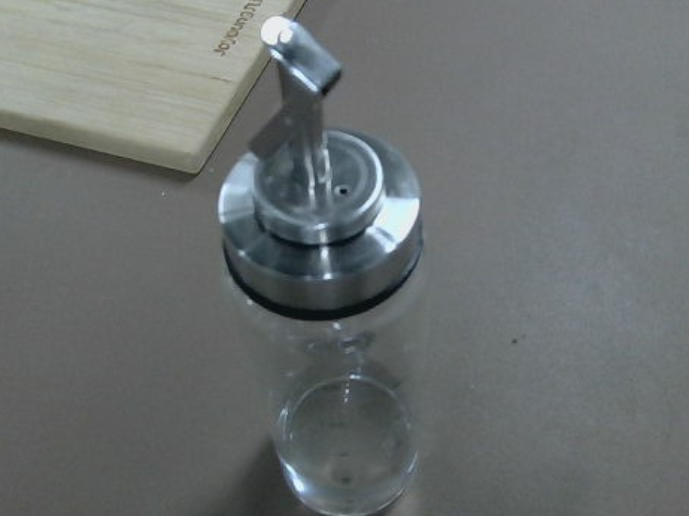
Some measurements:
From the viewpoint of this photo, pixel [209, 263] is 36 cm away.
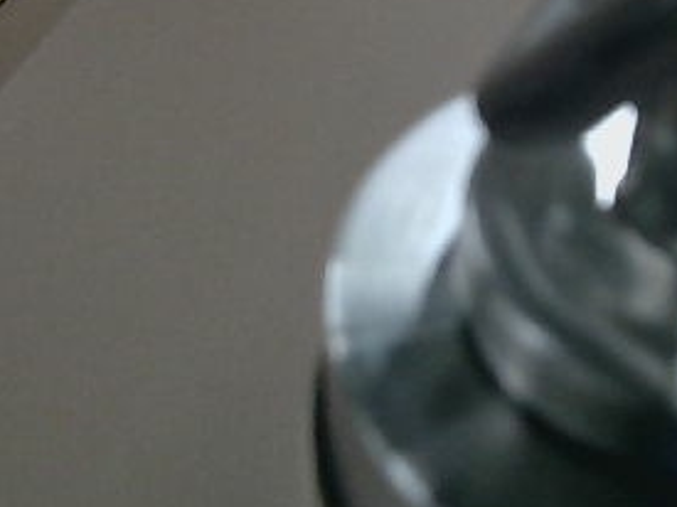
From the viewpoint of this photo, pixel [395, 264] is 17 cm away.
